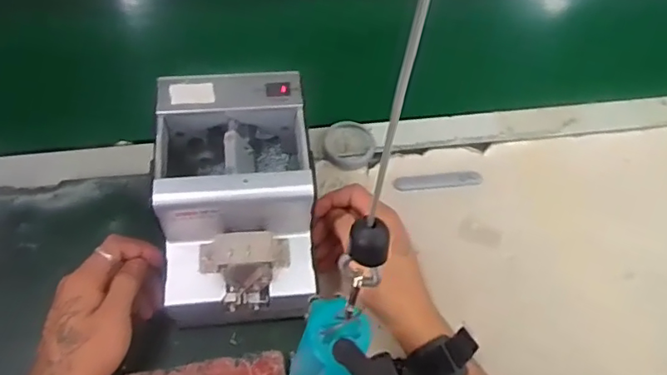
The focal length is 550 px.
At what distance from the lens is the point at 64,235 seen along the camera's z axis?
549 mm

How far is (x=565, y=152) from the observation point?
2.013ft

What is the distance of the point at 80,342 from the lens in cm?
42.2

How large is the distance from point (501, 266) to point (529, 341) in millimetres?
73

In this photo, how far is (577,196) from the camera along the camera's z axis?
594 millimetres

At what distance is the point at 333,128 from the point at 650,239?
34.7 centimetres

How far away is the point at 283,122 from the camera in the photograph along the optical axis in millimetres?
481

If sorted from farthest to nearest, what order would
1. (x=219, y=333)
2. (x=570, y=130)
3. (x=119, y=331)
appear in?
(x=570, y=130) > (x=219, y=333) > (x=119, y=331)

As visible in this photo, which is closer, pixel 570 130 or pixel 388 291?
pixel 388 291

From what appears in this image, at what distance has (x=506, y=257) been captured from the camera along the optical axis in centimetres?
56.8

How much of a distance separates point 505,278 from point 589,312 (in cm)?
8.0

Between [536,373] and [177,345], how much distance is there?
0.326 m

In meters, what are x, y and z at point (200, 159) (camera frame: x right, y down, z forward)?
(-0.128, -0.028, 0.523)

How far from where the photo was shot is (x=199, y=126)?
47.1cm

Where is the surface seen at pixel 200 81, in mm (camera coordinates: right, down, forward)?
(-114, -91, 456)

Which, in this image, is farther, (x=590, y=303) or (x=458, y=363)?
(x=590, y=303)

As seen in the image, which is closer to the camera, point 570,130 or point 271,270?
point 271,270

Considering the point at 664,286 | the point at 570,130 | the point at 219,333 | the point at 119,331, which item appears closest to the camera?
the point at 119,331

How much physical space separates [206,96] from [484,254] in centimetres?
31.9

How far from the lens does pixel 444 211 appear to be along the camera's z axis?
1.939ft

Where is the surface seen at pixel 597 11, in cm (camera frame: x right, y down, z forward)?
(67.0, -45.1, 139.2)

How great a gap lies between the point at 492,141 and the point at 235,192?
0.332 m

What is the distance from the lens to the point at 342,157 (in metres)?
0.602
